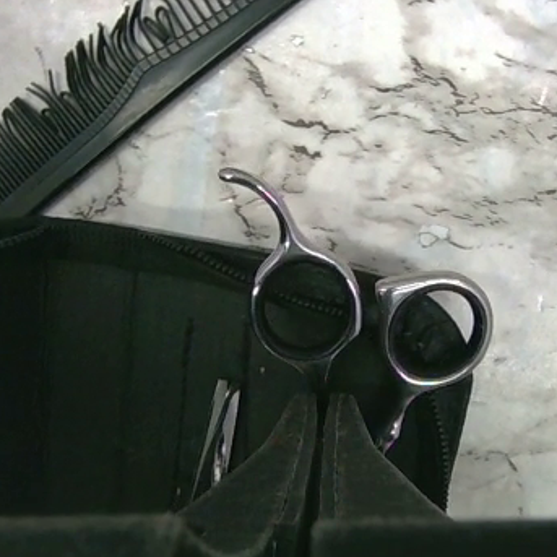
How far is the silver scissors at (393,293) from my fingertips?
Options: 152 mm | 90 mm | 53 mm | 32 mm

32 mm

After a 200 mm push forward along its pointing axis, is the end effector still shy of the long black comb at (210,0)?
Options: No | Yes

No

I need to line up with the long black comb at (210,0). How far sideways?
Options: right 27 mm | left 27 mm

left 27 mm

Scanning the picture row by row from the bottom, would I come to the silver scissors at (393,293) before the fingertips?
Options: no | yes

no

